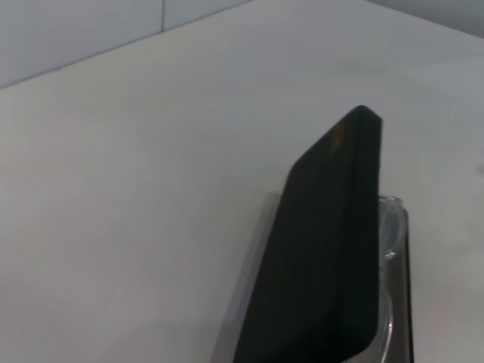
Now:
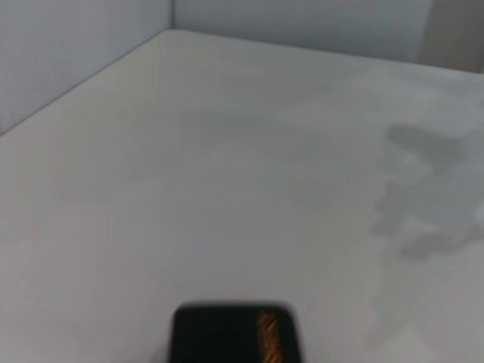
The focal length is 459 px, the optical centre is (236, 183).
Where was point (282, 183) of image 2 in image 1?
[401, 120]
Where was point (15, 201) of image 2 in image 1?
[176, 79]
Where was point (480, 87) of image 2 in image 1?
out of view
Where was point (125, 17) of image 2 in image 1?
out of view
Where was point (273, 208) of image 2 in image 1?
[390, 135]
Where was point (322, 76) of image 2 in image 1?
[454, 48]
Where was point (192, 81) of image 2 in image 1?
[329, 26]
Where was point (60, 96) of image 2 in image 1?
[214, 14]
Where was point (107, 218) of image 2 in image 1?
[247, 109]
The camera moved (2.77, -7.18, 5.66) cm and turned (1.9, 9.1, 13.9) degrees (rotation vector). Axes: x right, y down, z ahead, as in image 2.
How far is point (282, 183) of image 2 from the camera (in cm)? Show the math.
In image 1: (401, 120)
Lens distortion: small
Corrected for the turn = (401, 120) rotated by (-1.9, -9.1, -13.9) degrees = (306, 110)
Parallax in y = 110 - 183 = -73 px
Pixels from centre = 110 - 183 = -73 px
Depth = (focal length * move down - pixels from centre * move ahead) / parallax = (459 * (-7.18) - (-73) * 5.66) / (-73) = (-3295.62 - (-413.18)) / (-73) = -2882.44 / (-73) = 39.5 cm
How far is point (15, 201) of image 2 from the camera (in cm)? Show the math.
In image 1: (176, 79)
Lens distortion: small
Corrected for the turn = (176, 79) rotated by (-1.9, -9.1, -13.9) degrees = (78, 118)
Parallax in y = 118 - 201 = -83 px
Pixels from centre = 118 - 183 = -65 px
Depth = (focal length * move down - pixels from centre * move ahead) / parallax = (459 * (-7.18) - (-65) * 5.66) / (-83) = (-3295.62 - (-367.9)) / (-83) = -2927.72 / (-83) = 35.3 cm
